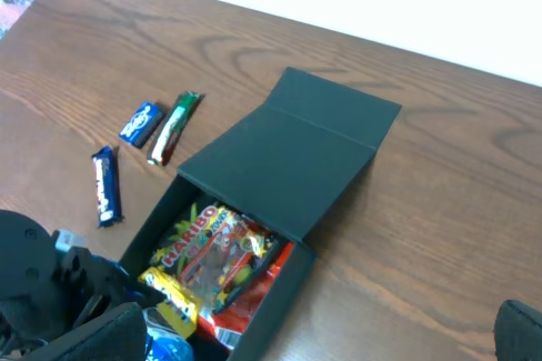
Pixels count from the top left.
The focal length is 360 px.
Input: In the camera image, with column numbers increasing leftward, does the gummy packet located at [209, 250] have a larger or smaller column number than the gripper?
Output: larger
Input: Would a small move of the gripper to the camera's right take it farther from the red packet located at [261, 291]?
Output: yes
